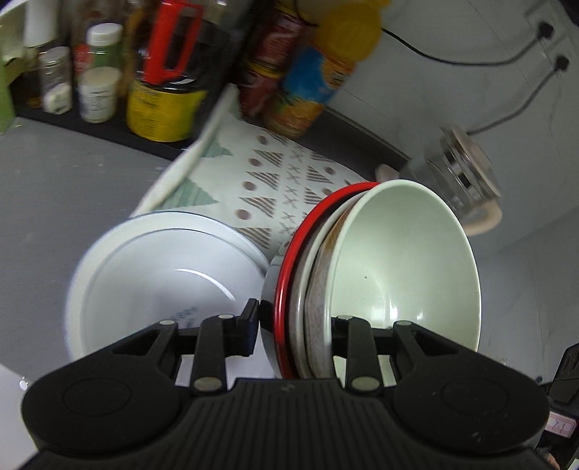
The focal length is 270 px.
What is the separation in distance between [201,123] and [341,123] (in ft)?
0.943

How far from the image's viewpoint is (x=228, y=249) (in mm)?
257

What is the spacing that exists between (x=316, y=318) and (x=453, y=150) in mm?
377

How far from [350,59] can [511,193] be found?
0.641m

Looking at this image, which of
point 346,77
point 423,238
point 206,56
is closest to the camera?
point 423,238

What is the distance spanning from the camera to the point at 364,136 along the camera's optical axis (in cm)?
47.9

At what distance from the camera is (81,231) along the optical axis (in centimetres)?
22.0

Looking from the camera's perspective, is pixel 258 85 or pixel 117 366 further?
pixel 258 85

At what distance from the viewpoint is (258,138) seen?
15.05 inches

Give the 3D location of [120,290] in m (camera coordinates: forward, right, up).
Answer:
(0.198, -0.143, -0.044)

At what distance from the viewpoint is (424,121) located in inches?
17.44

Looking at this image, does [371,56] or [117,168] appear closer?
[117,168]

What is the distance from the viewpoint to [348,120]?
463mm

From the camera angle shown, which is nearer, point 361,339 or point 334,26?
point 361,339

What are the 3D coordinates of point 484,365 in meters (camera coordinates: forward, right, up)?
(0.057, 0.058, -0.037)

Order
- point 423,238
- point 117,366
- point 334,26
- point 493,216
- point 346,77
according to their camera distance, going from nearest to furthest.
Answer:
point 117,366 → point 423,238 → point 334,26 → point 346,77 → point 493,216

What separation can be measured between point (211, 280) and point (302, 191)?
197mm

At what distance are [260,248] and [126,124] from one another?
0.764 ft

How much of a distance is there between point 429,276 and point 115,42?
39.0cm

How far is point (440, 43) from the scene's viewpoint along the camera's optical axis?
0.959 feet

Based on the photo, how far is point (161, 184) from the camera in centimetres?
25.9

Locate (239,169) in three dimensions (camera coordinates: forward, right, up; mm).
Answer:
(346, -63, 94)

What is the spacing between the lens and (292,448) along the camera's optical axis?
4.0 centimetres
